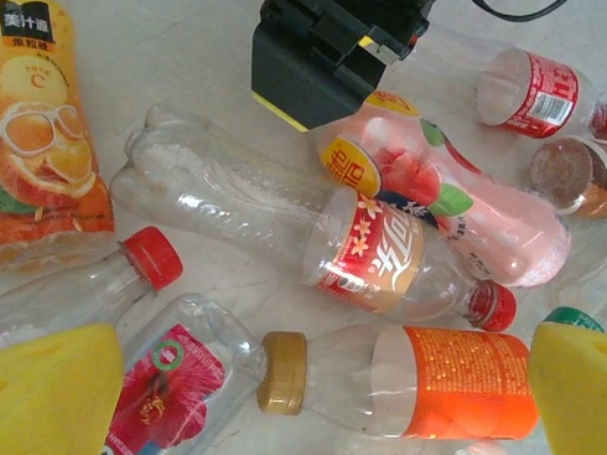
In a horizontally flipped copy of this photo, which side of the pink plastic bottle located at (x=384, y=151) would the orange bottle located at (x=32, y=201) be on: left or right?
Answer: Right.
Would the orange bottle located at (x=32, y=201) appear on the left or right if this photo were shown unmirrored?
Answer: Left.
